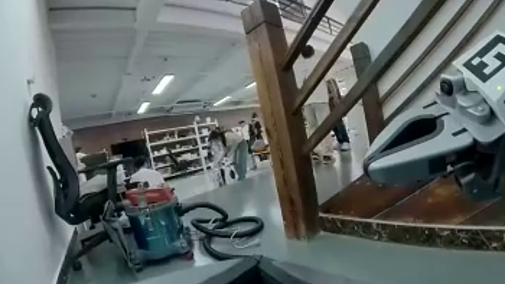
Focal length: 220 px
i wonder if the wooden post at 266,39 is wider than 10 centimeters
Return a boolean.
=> true
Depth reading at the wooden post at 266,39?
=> 102.3 centimeters
